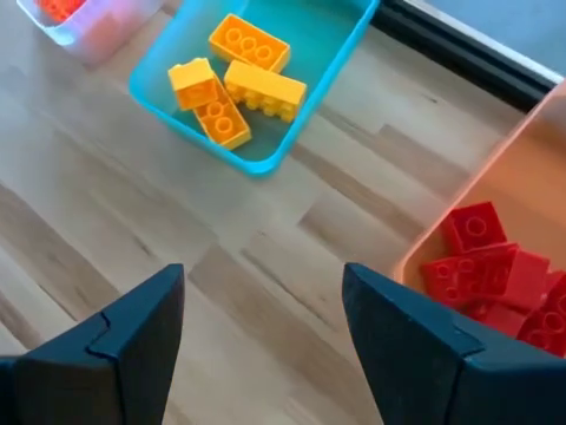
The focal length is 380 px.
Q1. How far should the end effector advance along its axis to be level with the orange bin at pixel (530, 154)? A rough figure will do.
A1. Around 20 cm.

